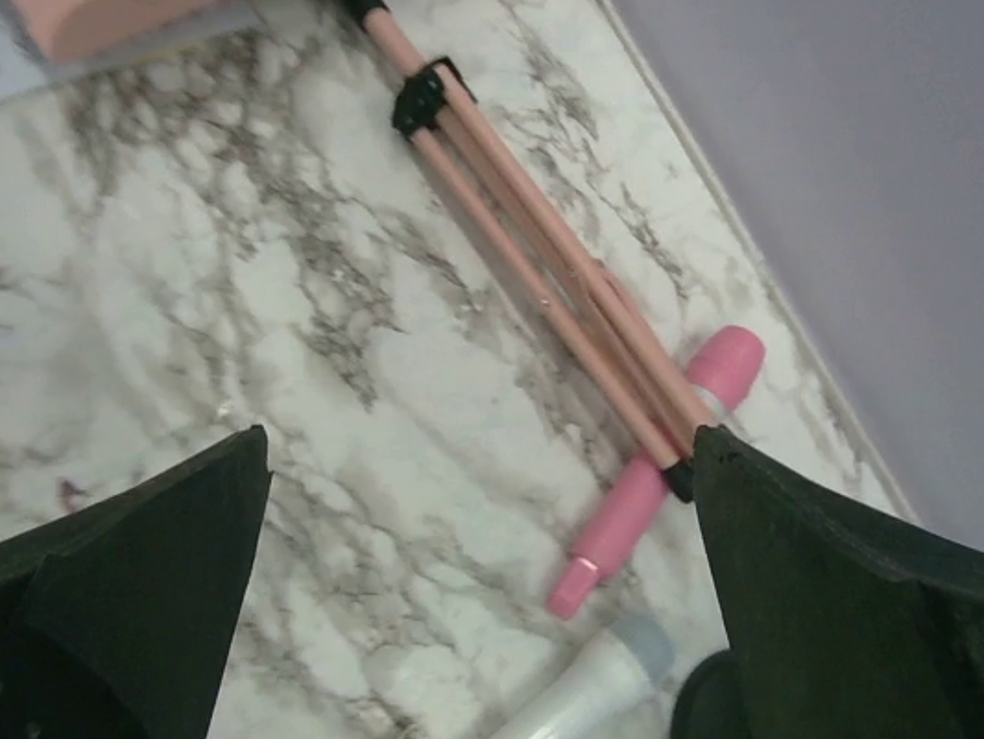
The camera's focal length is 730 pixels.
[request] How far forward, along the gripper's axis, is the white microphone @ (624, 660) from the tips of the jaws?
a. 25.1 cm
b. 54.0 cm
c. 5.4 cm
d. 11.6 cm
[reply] c
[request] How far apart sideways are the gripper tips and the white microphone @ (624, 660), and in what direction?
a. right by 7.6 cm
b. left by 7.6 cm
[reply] a
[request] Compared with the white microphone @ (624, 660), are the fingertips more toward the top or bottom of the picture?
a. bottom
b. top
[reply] b
